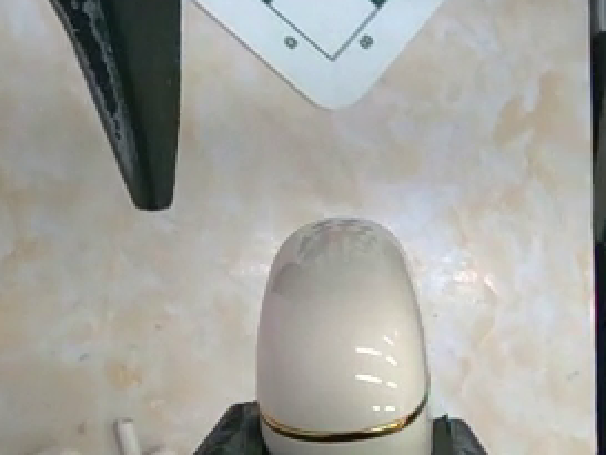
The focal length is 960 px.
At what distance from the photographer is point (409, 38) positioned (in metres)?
0.45

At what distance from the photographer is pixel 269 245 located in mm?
402

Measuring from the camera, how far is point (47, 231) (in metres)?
0.38

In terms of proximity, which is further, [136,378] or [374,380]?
[136,378]

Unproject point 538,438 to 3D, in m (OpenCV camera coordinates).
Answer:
(0.103, 0.092, 0.407)

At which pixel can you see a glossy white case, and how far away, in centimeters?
(342, 387), 11.4 centimeters

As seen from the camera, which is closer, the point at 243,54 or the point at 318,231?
the point at 318,231

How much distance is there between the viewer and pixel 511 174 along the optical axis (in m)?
0.44

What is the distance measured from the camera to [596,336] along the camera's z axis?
0.43 metres

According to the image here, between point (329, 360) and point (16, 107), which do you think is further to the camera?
point (16, 107)

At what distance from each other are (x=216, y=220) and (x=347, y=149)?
0.07 metres

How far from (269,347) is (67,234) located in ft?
0.90

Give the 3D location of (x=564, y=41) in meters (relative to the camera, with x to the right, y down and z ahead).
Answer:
(0.128, -0.090, 0.473)

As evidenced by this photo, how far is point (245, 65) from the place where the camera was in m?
0.42

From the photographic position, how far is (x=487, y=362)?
412 millimetres

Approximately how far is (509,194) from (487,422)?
4.18 inches

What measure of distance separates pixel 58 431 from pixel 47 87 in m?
0.14

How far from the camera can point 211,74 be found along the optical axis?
418 millimetres
